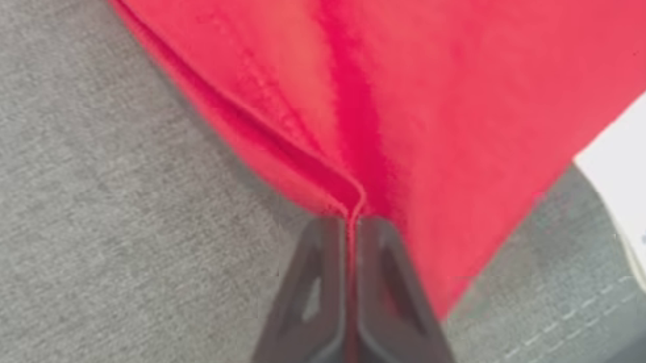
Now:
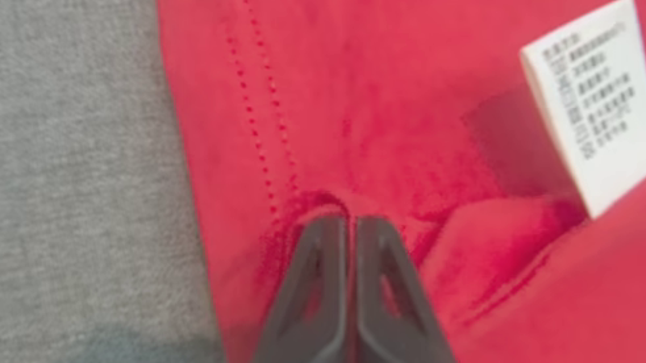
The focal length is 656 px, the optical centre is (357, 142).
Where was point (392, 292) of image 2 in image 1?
on the gripper
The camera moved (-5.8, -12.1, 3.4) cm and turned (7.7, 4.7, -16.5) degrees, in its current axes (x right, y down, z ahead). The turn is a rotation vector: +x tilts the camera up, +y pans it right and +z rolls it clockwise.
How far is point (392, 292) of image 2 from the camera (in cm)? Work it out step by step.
In image 1: it moves with the camera, so can't triangulate
Depth: about 8.7 cm
